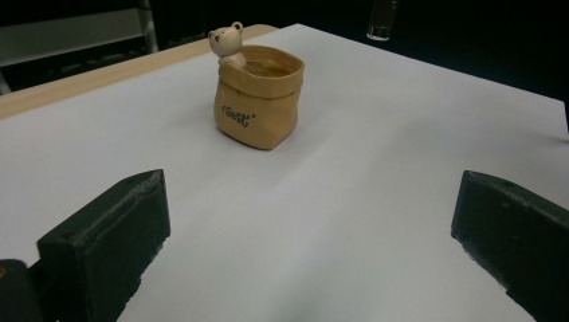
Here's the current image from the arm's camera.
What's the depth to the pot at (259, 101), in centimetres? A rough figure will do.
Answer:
25
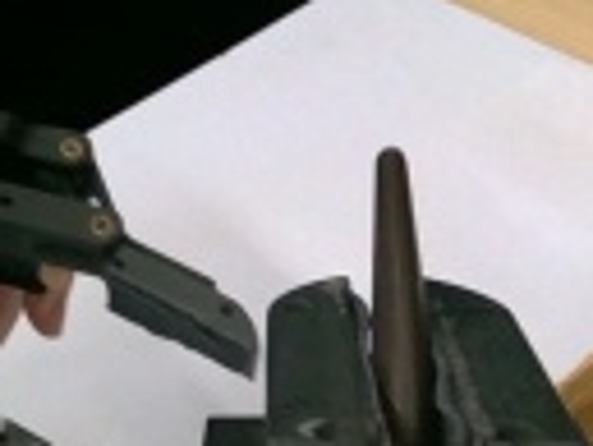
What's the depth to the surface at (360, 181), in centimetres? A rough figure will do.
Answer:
52
